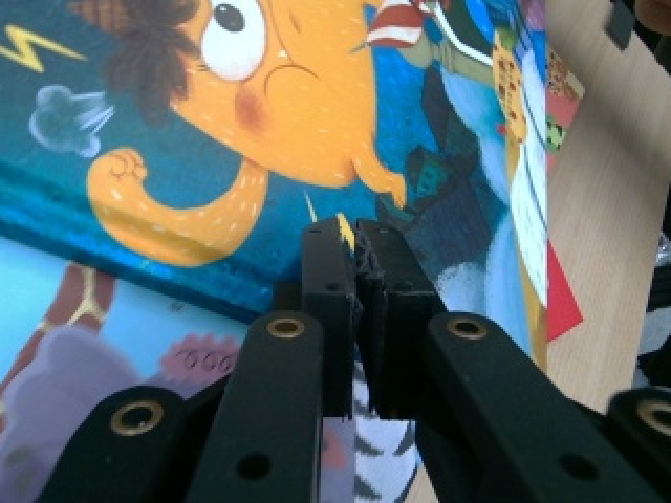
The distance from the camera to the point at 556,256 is 0.19 m.
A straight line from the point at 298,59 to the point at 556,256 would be 0.14 m long.
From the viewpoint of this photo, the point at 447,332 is 0.07 m away.
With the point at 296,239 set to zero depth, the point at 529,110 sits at 0.08 m.
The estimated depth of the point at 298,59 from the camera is 0.11 m.
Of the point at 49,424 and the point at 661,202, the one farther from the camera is the point at 661,202.
